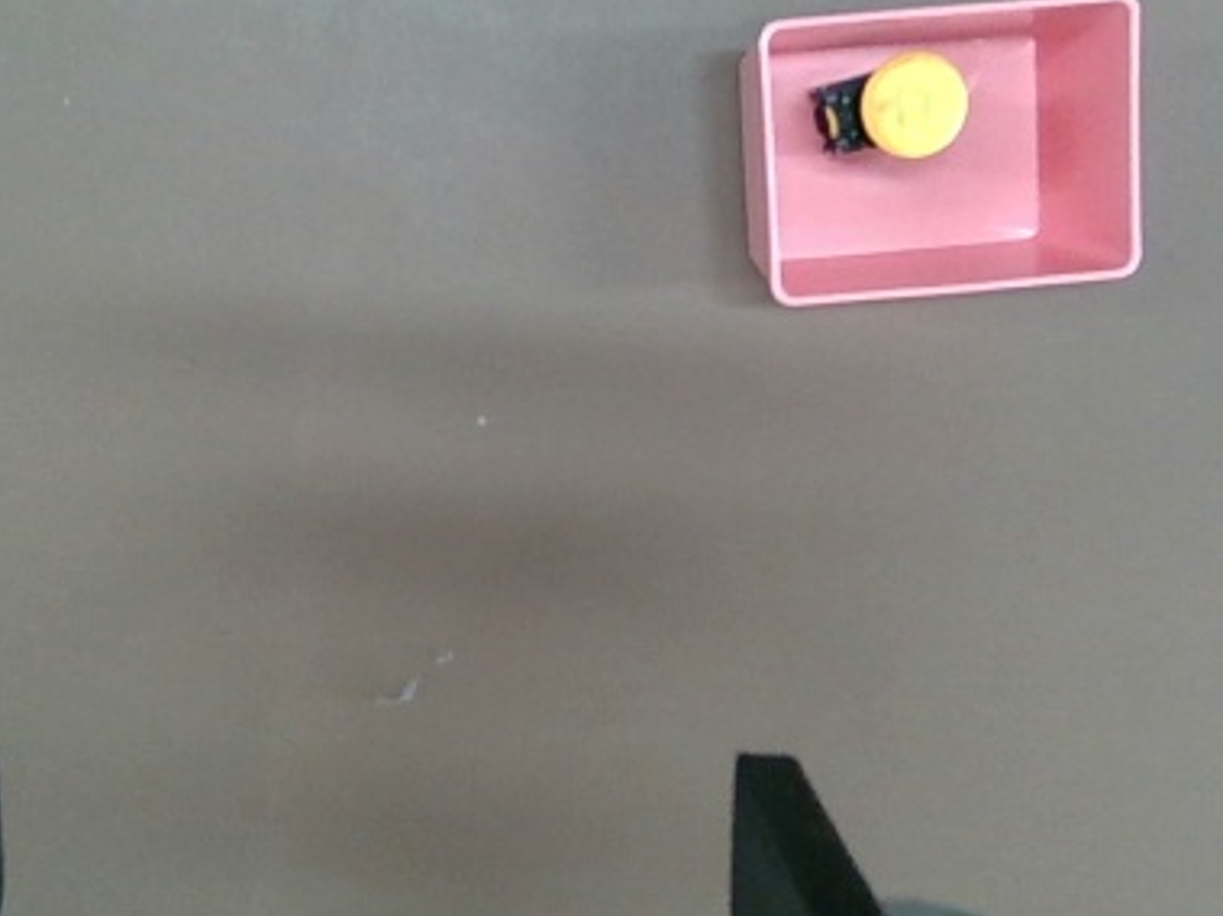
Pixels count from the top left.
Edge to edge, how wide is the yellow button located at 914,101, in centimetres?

3.9 centimetres or so.

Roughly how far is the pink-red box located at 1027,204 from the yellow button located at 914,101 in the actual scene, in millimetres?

Straight line: 122 millimetres.

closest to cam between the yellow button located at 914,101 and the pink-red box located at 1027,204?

the yellow button

